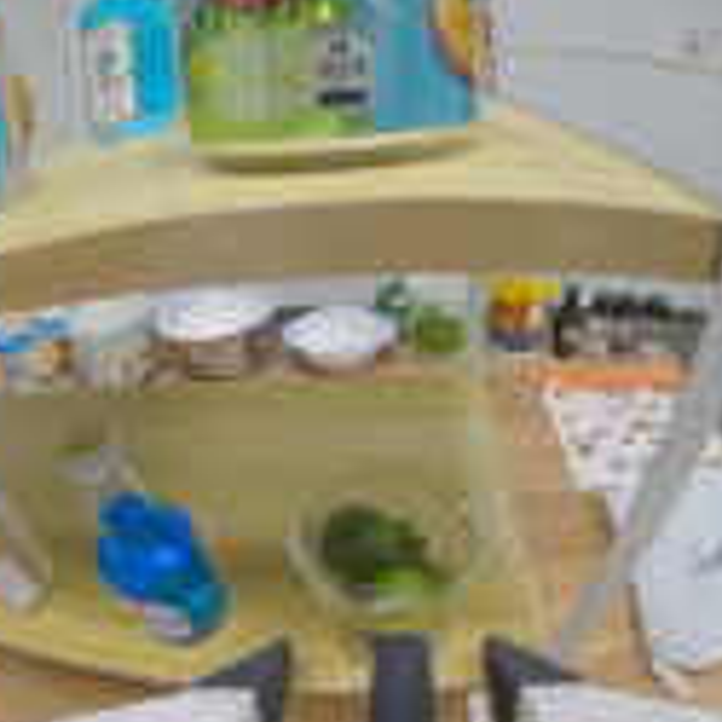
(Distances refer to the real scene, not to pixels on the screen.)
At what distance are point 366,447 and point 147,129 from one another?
187 mm

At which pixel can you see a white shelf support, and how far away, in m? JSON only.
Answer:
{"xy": [707, 372], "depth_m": 0.071}

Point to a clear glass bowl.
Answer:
[389,545]

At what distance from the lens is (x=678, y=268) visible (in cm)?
6.3

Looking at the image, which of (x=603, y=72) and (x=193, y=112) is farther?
(x=603, y=72)

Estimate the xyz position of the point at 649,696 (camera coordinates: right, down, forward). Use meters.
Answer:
(0.206, 0.235, 0.254)

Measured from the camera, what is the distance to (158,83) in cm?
16.4

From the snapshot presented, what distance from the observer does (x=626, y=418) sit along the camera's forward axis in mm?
500

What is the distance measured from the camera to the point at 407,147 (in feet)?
0.244

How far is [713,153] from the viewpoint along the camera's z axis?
1.657 metres

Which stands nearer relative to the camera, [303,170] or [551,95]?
[303,170]

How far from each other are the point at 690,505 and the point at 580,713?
1.321 feet

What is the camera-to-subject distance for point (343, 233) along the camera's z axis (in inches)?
2.44

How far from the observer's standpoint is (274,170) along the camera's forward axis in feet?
0.249

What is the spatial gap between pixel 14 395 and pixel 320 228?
37.5 cm

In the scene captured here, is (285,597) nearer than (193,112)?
No

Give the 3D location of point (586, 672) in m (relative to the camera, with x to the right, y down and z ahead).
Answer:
(0.160, 0.218, 0.281)

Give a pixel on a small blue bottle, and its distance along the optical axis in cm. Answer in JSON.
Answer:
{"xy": [158, 563], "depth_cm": 14.7}

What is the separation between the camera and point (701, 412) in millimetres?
75

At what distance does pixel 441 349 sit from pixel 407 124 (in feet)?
1.698
